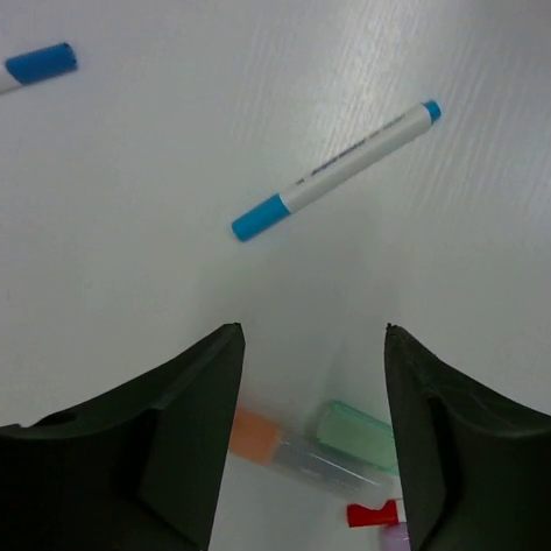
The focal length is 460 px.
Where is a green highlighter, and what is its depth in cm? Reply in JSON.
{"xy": [355, 435], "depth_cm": 25.6}
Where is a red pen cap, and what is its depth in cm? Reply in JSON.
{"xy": [373, 513], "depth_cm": 27.3}
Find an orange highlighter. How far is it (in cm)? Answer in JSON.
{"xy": [259, 435], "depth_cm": 25.3}
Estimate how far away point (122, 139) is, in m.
0.24
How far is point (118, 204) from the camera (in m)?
0.24
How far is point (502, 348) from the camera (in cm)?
25.9
